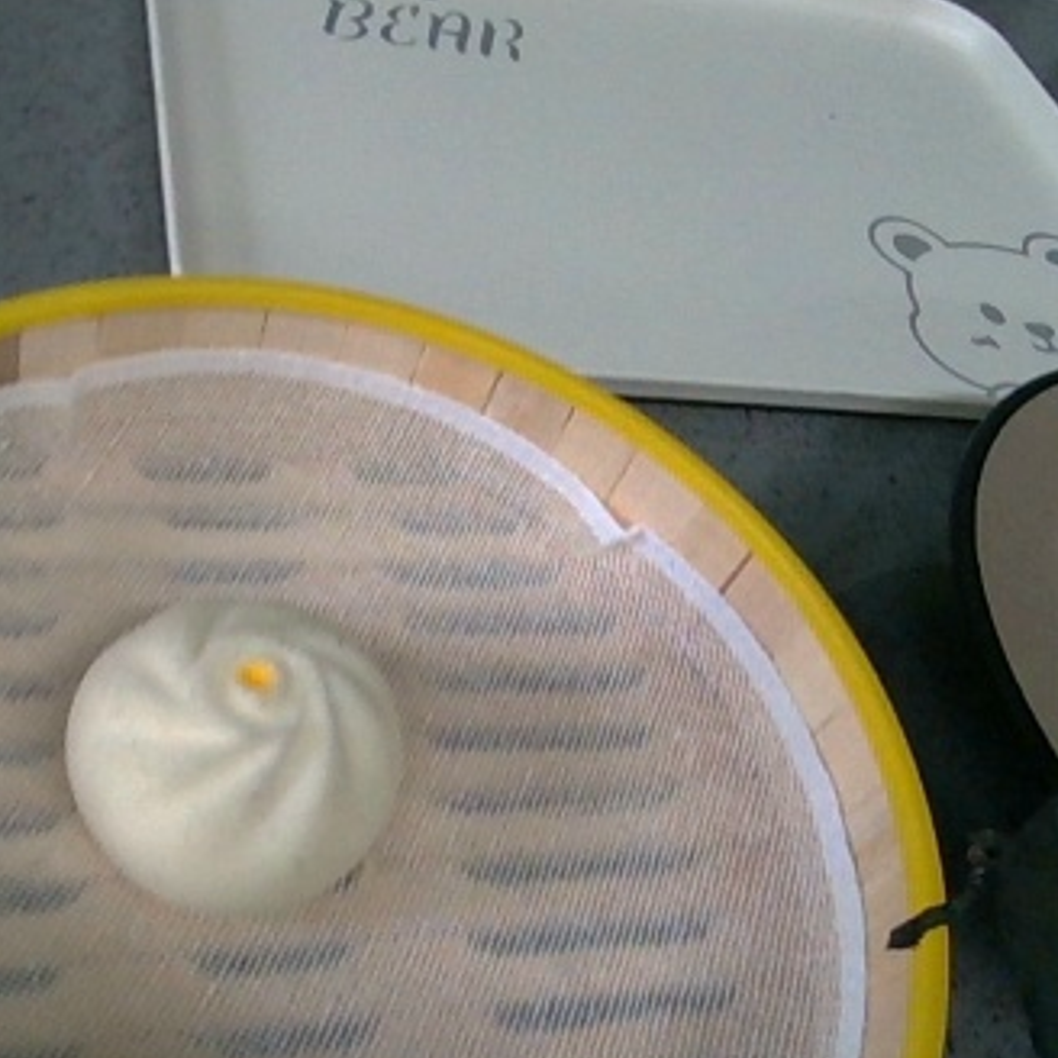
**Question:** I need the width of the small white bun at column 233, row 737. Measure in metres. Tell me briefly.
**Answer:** 0.056m wide.

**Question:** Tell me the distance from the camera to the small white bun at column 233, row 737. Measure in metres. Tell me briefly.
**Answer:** 0.202m.

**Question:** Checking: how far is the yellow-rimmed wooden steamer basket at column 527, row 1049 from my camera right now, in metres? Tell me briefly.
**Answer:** Around 0.215m.

